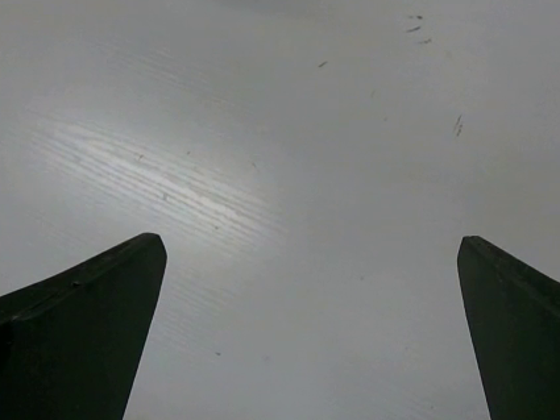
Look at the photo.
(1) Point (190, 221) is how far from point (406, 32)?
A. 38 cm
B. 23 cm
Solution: B.
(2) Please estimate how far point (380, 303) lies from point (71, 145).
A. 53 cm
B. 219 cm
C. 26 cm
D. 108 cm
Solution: C.
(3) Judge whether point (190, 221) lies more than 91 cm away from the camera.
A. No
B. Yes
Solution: A.
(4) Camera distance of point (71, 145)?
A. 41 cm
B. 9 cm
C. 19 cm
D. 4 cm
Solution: A.
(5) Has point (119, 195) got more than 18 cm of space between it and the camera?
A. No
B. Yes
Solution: B.
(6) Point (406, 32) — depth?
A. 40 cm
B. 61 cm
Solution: A.
